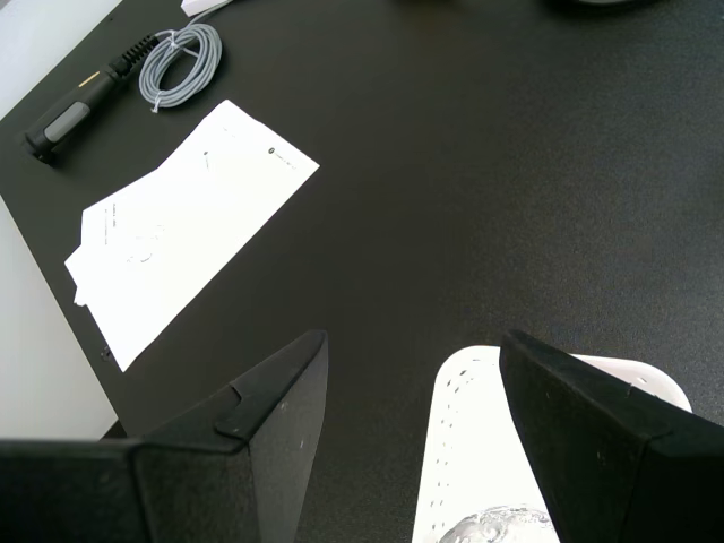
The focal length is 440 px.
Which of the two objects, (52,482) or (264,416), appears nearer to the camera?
(52,482)

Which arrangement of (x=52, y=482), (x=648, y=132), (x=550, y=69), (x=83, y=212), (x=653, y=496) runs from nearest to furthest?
(x=52, y=482) → (x=653, y=496) → (x=648, y=132) → (x=550, y=69) → (x=83, y=212)

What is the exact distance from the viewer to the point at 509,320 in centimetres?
33.3

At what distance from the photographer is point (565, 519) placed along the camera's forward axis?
0.252 feet

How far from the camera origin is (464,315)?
1.140 feet

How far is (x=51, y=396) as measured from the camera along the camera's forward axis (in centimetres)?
110.0

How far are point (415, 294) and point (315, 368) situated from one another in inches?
11.30

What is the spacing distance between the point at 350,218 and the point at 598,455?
0.373 m

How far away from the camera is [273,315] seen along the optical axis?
0.411 m

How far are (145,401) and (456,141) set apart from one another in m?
0.387

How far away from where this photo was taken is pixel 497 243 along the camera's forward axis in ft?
1.191

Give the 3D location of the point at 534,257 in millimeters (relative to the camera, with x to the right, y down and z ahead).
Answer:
(127, -12, 347)

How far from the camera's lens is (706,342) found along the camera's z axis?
283 millimetres

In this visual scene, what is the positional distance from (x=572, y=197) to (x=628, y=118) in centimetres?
8.9

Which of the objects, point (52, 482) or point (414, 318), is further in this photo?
point (414, 318)

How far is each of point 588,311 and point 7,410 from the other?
1301 millimetres

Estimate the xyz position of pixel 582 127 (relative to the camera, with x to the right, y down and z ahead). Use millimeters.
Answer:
(182, -127, 381)

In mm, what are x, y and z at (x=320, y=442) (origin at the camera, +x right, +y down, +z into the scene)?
(-41, 133, 345)

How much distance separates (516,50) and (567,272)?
0.251 m

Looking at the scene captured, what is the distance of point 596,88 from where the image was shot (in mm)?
393

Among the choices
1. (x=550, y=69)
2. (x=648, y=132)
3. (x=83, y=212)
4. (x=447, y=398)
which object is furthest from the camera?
(x=83, y=212)

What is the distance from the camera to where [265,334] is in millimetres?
405

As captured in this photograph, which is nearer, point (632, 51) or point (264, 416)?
point (264, 416)
